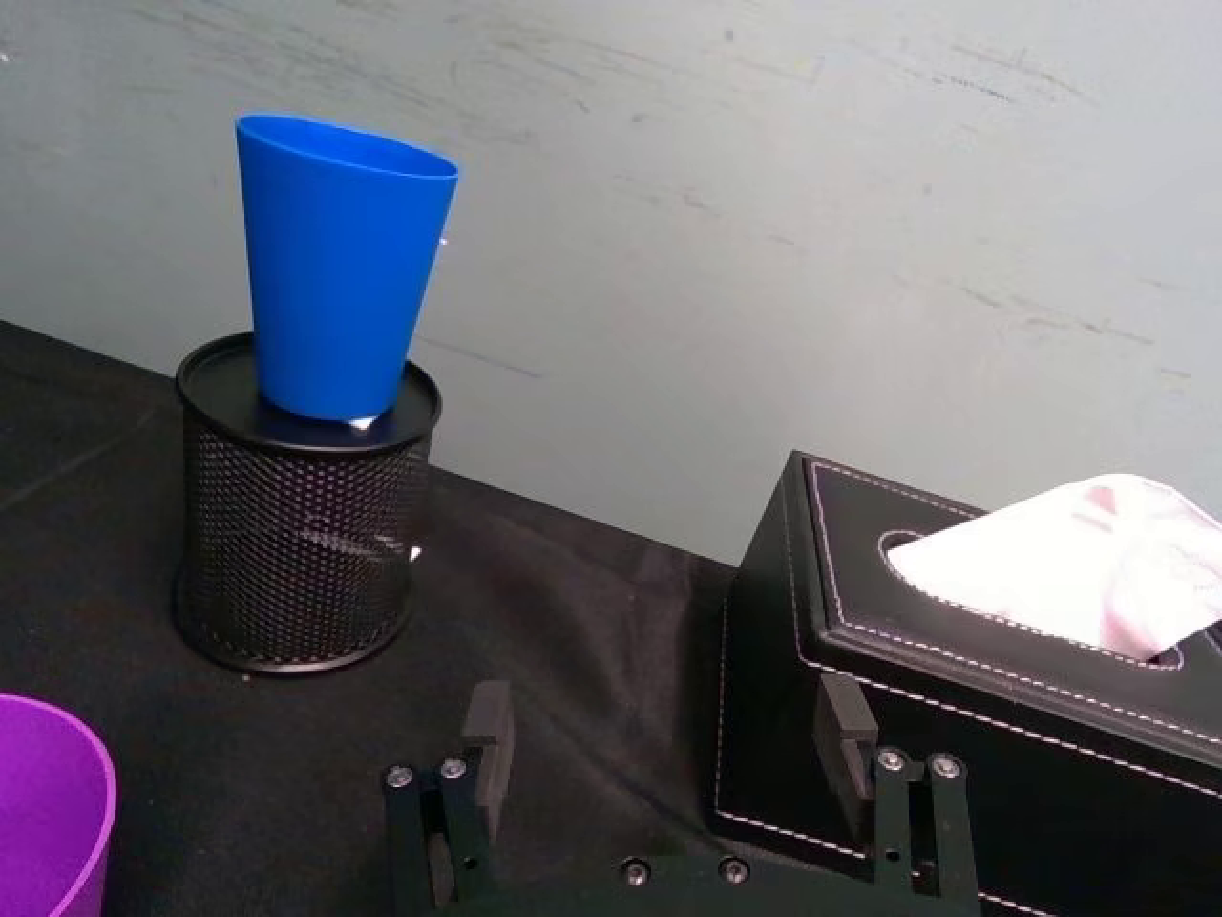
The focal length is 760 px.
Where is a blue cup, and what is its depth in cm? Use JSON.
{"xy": [344, 266], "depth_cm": 20.9}
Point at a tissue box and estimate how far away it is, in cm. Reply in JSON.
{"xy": [955, 669], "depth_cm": 22.2}
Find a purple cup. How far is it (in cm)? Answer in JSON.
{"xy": [46, 830], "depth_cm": 15.9}
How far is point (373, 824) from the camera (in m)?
0.228
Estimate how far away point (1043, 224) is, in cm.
53.2
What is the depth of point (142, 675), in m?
0.249
